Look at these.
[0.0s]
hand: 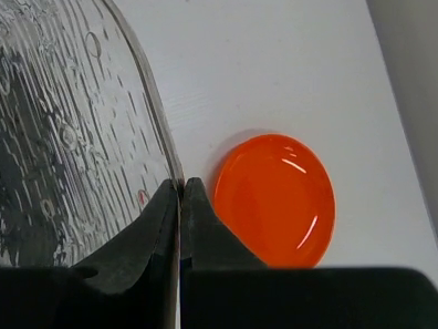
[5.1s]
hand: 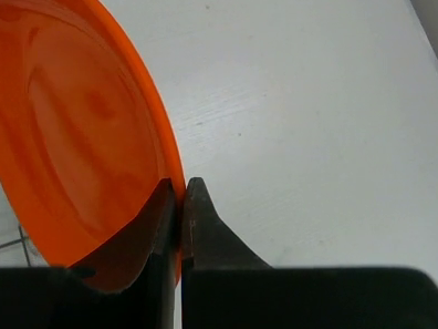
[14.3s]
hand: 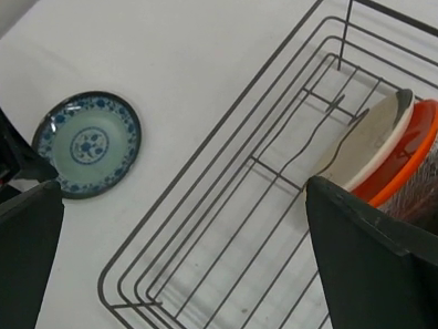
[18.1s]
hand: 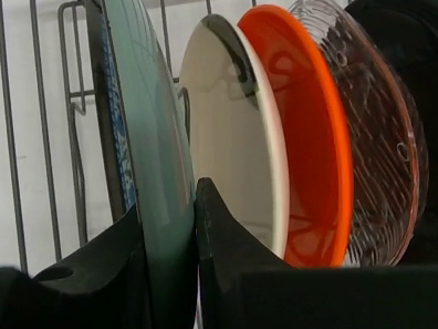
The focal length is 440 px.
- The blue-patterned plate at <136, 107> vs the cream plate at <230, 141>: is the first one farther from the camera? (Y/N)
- N.
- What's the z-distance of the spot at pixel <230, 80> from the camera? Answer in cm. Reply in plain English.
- 19.3 cm or so.
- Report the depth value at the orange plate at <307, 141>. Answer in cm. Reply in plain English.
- Around 17.8 cm.
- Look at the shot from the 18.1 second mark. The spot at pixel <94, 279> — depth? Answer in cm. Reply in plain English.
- 6.9 cm or so.
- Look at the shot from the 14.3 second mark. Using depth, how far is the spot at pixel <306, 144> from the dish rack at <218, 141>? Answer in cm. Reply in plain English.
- The distance is about 10.7 cm.
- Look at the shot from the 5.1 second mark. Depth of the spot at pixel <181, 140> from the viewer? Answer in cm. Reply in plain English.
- It's roughly 46.8 cm from the lens.
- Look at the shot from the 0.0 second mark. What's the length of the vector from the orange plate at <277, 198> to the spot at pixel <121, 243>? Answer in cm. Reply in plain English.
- Roughly 38.5 cm in a straight line.
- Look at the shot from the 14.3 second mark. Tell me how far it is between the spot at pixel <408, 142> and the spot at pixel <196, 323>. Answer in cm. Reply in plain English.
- ~27.9 cm
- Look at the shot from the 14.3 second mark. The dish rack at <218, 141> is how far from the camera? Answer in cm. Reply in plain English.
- I'd say 54.5 cm.
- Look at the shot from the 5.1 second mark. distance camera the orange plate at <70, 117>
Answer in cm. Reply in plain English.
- The depth is 18.5 cm.
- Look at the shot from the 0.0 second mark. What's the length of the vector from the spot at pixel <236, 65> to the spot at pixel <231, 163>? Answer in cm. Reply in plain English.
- Best guess: 10.7 cm.
